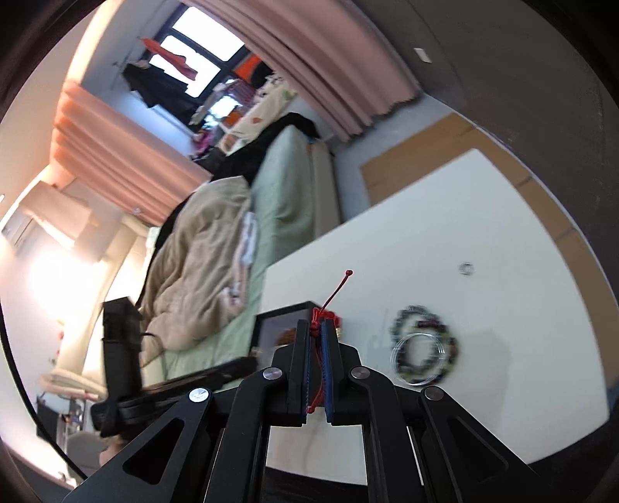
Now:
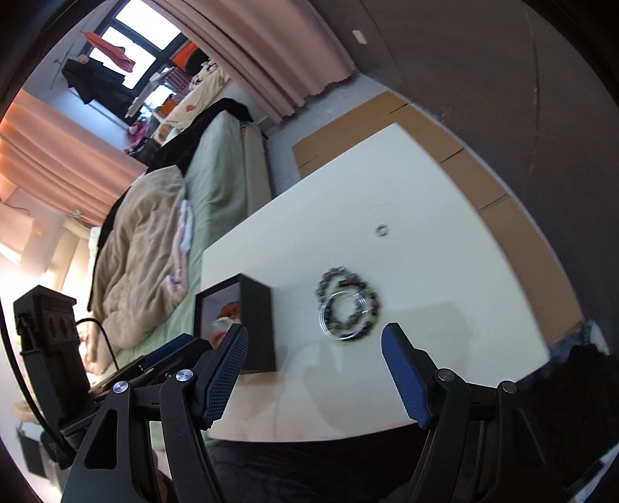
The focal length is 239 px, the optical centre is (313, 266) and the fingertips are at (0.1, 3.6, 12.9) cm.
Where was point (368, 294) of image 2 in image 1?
[446, 339]
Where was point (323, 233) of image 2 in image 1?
[402, 265]
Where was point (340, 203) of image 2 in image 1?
[421, 234]
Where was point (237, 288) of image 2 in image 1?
[303, 315]
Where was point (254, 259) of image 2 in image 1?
[321, 283]
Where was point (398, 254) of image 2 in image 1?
[482, 297]
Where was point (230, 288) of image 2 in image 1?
[296, 314]
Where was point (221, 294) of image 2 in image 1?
[284, 318]
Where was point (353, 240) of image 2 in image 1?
[433, 276]
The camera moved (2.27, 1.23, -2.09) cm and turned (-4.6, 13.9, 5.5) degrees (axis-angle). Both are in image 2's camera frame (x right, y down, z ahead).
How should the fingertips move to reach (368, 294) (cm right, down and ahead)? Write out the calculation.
Same point in image 1: (446, 339)
Lens distortion: too large to triangulate
Estimated depth: about 24.0 cm
Right of the camera = (x - centre x) * depth / focal length = (368 - 313) * 24.0 / 239 = 5.5 cm
Down from the camera = (y - centre y) * depth / focal length = (294 - 266) * 24.0 / 239 = 2.8 cm
From the fingertips = (right, down, depth) - fingertips = (5.5, 2.8, 24.0) - (0.1, 3.6, 12.9) = (5.4, -0.8, 11.1) cm
Between the fingers? no
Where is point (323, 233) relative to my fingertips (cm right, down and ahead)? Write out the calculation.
Same point in image 1: (402, 265)
Lens distortion: too large to triangulate
Estimated depth: about 30.6 cm
Right of the camera = (x - centre x) * depth / focal length = (323 - 313) * 30.6 / 239 = 1.3 cm
Down from the camera = (y - centre y) * depth / focal length = (233 - 266) * 30.6 / 239 = -4.2 cm
From the fingertips = (right, down, depth) - fingertips = (1.3, -4.2, 30.6) - (0.1, 3.6, 12.9) = (1.2, -7.8, 17.7) cm
Between the fingers? no
